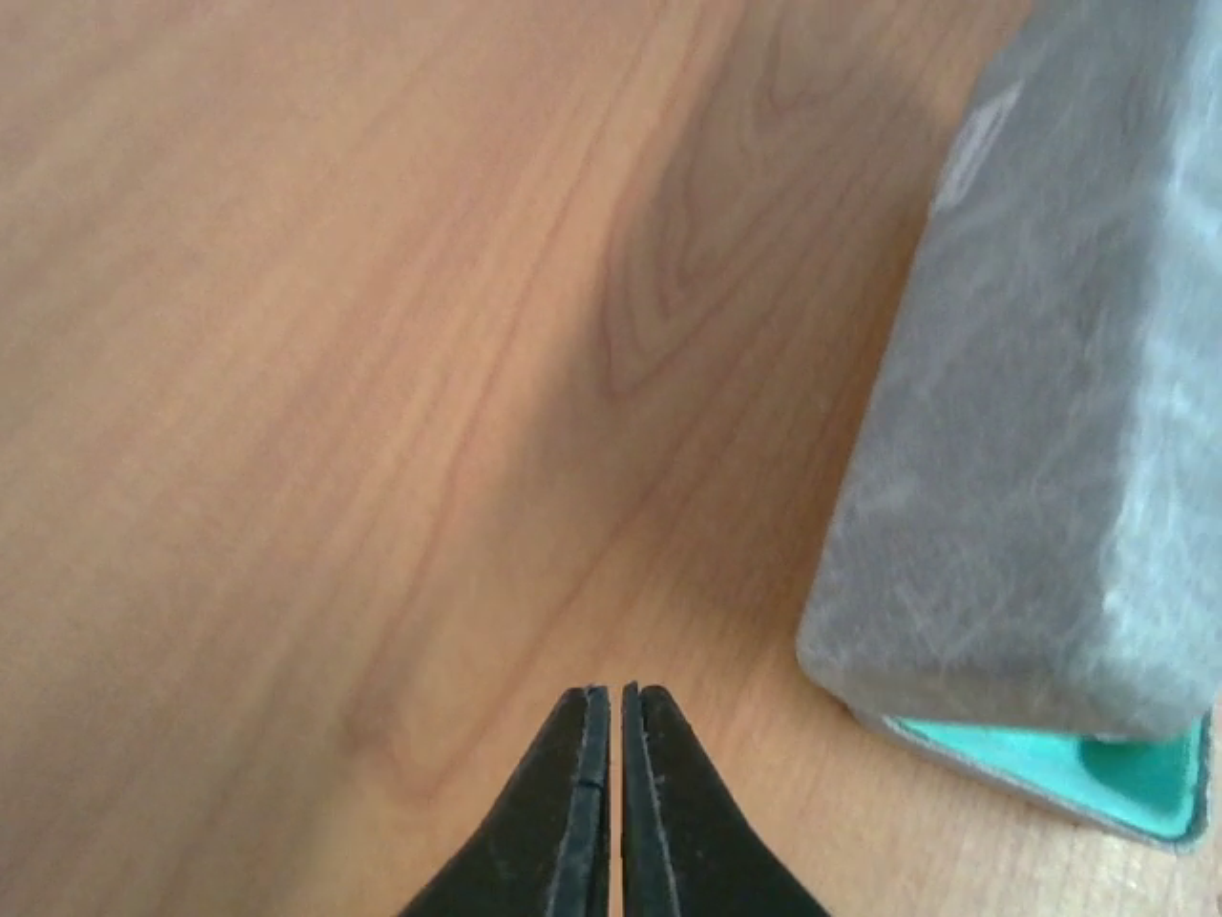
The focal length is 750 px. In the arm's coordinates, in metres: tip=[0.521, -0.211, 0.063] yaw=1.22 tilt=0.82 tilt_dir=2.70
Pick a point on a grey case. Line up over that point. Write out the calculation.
Grey case: at (1020, 572)
Spot straight below the gripper: (589, 743)
Error right in the image: about 0.045 m
Error up in the image: about 0.016 m
Image right, in the arm's axes = (cos(yaw), sin(yaw)) = (cos(1.22), sin(1.22)) = (0.344, 0.939)
Image up, in the arm's axes = (-sin(yaw), cos(yaw)) = (-0.939, 0.344)
Move = error right * image right + error up * image up = 0.045 * (0.344, 0.939) + 0.016 * (-0.939, 0.344) = (0.000, 0.048) m
Goal = tip + move = (0.521, -0.211) + (0.000, 0.048) = (0.521, -0.163) m
Distance to move = sqrt(0.000^2 + 0.048^2) = 0.048 m
Lined up already (within 0.02 m)? 0.048 >= 0.02, so no
